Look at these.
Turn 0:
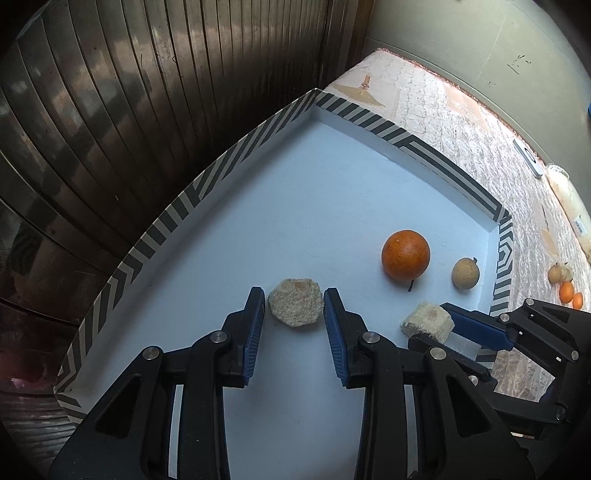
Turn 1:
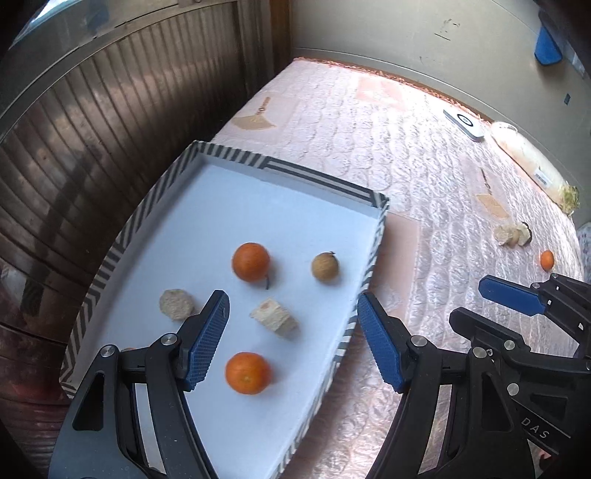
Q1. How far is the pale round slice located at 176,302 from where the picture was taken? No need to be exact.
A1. The pale round slice located at 176,302 sits about 7 inches away.

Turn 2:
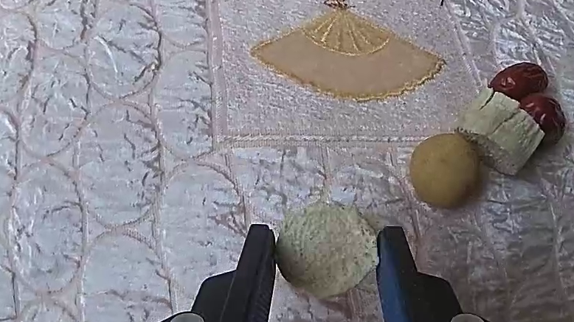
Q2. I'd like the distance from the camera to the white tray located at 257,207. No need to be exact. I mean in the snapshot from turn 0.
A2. Roughly 6 inches from the viewpoint.

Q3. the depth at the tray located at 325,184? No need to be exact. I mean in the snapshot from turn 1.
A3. 8 inches or so.

